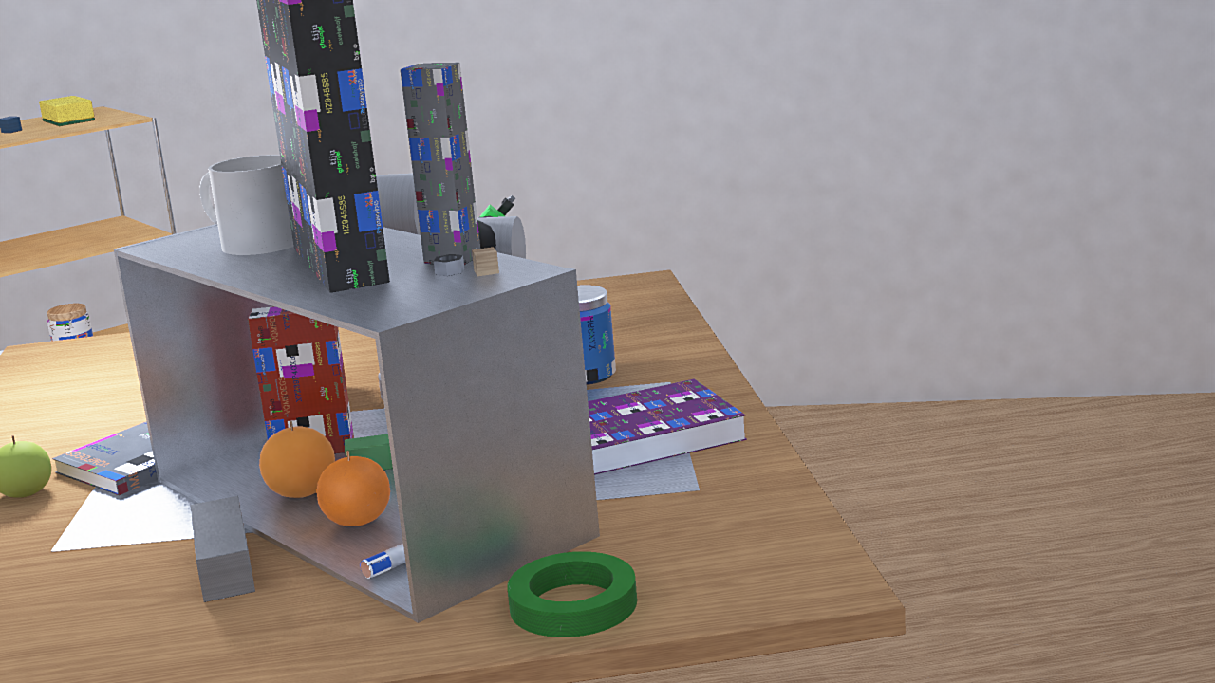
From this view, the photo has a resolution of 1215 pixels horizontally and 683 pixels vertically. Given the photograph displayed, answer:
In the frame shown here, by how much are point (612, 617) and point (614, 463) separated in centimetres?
34.0

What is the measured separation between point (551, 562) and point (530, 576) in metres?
0.031

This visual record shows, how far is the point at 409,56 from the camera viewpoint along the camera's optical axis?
411.7cm

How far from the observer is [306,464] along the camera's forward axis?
1.549 m

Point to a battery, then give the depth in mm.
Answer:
(383, 562), 1392 mm

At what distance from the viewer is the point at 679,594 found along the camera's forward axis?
4.364 feet

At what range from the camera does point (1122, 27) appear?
3872 millimetres

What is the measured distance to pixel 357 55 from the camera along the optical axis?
130.9 centimetres

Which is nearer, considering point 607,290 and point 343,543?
point 343,543

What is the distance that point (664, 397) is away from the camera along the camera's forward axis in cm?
171.7

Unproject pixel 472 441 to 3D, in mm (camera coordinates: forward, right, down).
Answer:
(1321, -121, 89)

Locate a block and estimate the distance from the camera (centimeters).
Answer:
(221, 549), 139.1 centimeters

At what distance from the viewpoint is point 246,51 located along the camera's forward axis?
4.168m

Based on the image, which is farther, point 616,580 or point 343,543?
point 343,543

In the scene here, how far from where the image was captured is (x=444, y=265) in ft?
4.523

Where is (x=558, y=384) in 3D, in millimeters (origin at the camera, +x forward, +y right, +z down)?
(1379, -46, 40)

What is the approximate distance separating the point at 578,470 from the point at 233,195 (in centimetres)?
45.3

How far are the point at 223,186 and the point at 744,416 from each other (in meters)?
0.642

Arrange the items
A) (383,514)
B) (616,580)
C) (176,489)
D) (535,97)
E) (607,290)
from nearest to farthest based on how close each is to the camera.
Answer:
1. (616,580)
2. (383,514)
3. (176,489)
4. (607,290)
5. (535,97)
